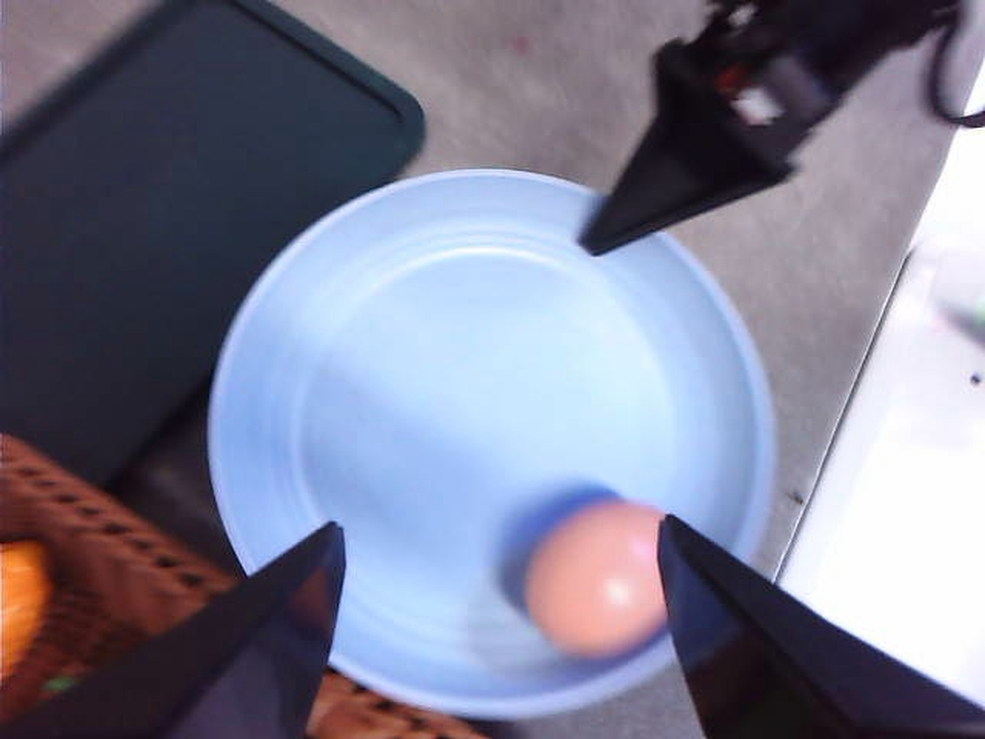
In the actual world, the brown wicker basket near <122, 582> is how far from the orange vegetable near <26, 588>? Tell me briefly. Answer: Roughly 35 millimetres.
